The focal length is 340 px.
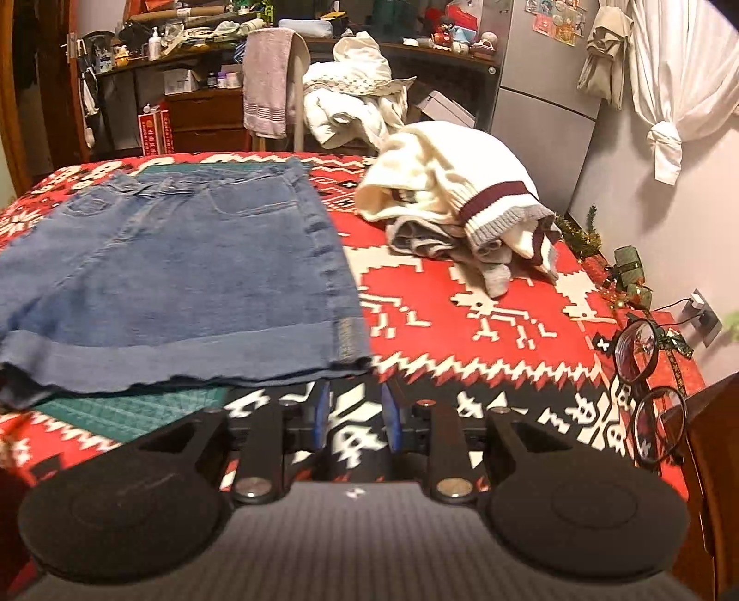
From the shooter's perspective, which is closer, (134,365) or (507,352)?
(134,365)

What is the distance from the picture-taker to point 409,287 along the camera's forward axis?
0.946 ft

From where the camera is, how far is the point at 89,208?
351 mm

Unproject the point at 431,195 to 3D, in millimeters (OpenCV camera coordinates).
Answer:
(76, -107, 321)

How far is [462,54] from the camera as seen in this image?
109.6 cm

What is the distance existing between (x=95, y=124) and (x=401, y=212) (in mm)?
2148

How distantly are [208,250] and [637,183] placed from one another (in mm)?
1514

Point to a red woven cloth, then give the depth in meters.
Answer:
[462,315], 0.267 meters

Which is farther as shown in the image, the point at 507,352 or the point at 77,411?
the point at 507,352

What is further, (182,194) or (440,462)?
(182,194)

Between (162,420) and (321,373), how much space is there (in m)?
0.105

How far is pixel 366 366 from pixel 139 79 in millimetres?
2530

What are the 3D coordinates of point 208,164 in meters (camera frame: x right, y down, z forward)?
(-0.239, -0.228, 0.493)

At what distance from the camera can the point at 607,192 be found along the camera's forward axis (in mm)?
1181

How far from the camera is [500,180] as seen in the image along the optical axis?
0.929 feet

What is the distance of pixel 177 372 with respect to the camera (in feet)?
0.636

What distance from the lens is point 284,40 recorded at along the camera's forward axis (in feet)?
2.456

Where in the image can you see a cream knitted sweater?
(444, 185)

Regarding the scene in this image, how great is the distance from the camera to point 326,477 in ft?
0.544
